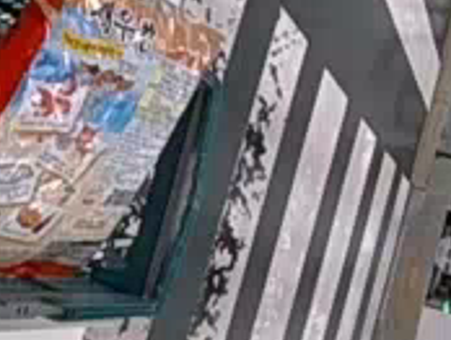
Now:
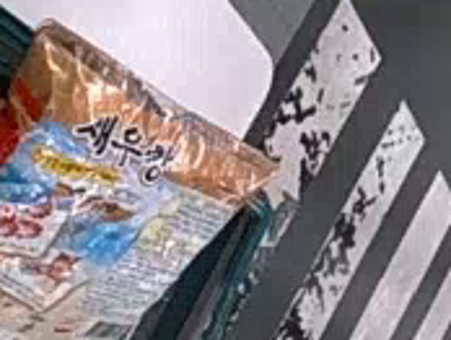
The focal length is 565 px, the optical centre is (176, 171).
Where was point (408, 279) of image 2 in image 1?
[317, 173]
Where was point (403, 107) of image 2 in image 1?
[283, 14]
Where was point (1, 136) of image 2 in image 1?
[33, 27]
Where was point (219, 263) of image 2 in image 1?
[188, 136]
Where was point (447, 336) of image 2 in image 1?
[359, 217]
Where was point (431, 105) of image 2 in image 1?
[309, 6]
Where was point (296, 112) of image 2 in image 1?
hidden
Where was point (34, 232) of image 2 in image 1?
[66, 108]
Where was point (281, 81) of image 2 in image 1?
hidden
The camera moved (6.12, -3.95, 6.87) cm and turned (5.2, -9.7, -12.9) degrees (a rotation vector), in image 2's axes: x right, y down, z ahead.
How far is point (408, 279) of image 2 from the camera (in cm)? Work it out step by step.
Match in image 1: (317, 173)
Lens distortion: small
Corrected for the turn = (317, 173) rotated by (-5.2, 9.7, 12.9) degrees = (414, 271)
Parallax in y = 271 - 279 = -8 px, too small to triangulate
Estimated depth ≈ 315.6 cm
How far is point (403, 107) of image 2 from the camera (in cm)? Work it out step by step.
Match in image 1: (283, 14)
Lens distortion: small
Corrected for the turn = (283, 14) rotated by (-5.2, 9.7, 12.9) degrees = (411, 100)
Parallax in x = 411 - 403 = 8 px, too small to triangulate
Estimated depth ≈ 248.1 cm
